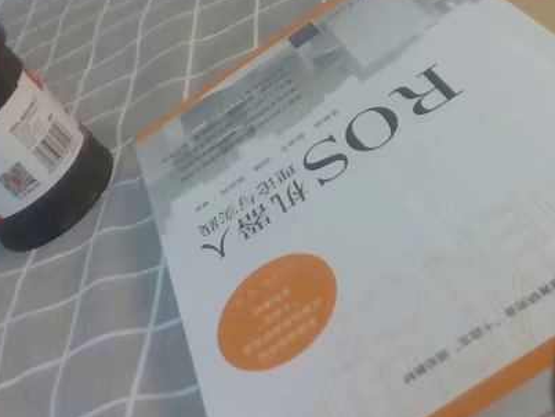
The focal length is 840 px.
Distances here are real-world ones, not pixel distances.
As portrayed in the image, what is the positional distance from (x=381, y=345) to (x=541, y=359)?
0.057 m

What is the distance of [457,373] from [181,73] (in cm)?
35.6

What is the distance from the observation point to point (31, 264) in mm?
499

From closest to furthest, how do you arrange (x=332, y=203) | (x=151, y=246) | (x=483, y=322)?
(x=483, y=322) < (x=332, y=203) < (x=151, y=246)

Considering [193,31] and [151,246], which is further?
[193,31]

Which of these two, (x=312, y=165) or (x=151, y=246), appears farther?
(x=151, y=246)

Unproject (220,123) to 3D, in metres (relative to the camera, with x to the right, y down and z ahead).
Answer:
(-0.030, -0.045, 0.444)

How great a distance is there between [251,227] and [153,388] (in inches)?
3.45

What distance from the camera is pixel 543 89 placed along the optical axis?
33.4cm

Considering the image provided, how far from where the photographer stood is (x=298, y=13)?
552 mm

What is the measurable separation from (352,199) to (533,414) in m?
0.122

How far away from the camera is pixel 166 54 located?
601mm

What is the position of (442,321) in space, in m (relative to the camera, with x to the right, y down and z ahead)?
(0.056, 0.039, 0.286)

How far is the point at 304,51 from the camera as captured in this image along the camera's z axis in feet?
1.471

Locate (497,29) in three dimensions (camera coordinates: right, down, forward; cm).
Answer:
(9.9, -8.0, 37.4)

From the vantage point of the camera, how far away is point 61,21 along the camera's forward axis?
739 millimetres

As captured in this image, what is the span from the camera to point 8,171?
469mm

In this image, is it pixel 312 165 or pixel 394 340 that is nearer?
pixel 394 340

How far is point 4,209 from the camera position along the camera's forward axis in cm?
48.5

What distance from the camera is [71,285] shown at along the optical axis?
18.39 inches

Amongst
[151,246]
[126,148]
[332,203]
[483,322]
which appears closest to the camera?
[483,322]

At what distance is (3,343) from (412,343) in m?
0.264
